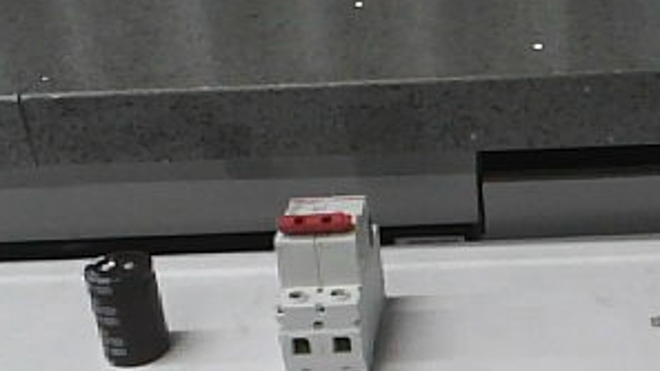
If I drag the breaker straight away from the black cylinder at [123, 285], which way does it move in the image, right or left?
right
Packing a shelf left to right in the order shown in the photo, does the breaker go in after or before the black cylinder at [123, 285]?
after
